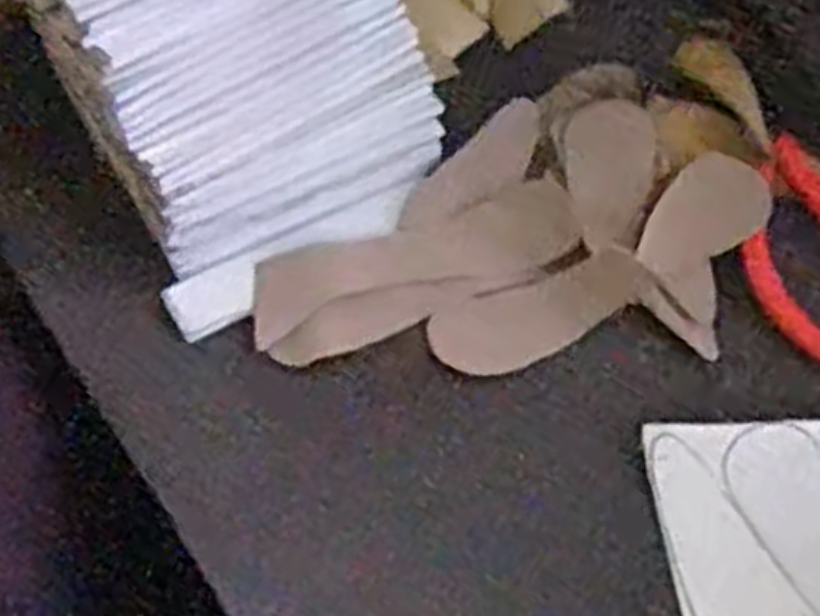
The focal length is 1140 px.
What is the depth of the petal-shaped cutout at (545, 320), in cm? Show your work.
Endpoints: (432, 354), (640, 279)
Physical size ≈ 7.6 cm
Size in the image = √((640 - 432)² + (354 - 279)²) = 221 px
Depth = focal length × physical size / size in the image = 1140 × 7.6 / 221 = 39.2 cm
